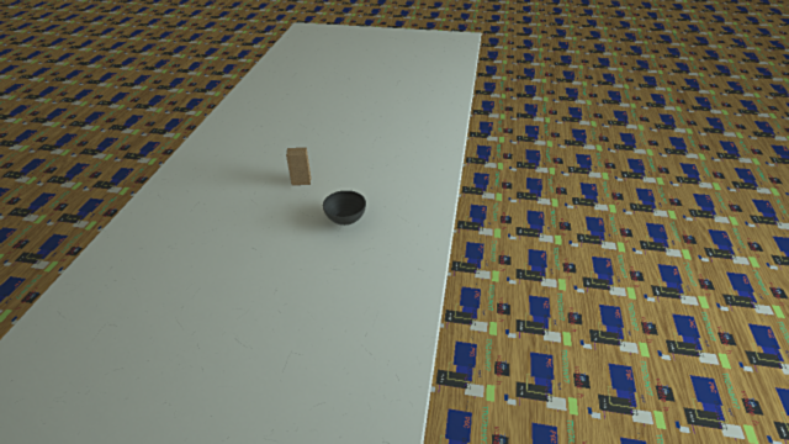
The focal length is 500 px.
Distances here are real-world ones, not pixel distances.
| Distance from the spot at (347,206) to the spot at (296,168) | 135 millimetres |
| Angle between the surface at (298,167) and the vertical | 0° |
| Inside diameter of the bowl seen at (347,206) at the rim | 76 millimetres |
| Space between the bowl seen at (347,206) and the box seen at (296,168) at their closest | 93 millimetres |
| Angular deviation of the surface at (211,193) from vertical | 90° |
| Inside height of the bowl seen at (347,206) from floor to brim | 34 millimetres |
